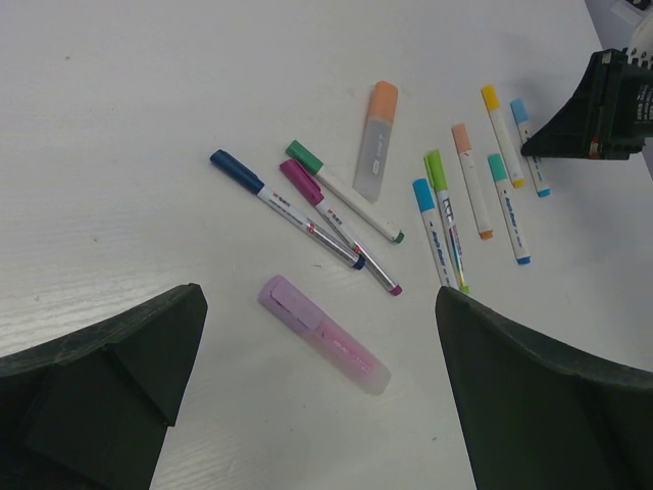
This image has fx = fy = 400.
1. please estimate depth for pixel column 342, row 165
34.2 cm
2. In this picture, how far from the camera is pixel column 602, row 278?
47.8 cm
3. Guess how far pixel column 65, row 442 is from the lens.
7.5 cm
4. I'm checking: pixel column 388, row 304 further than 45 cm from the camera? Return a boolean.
false
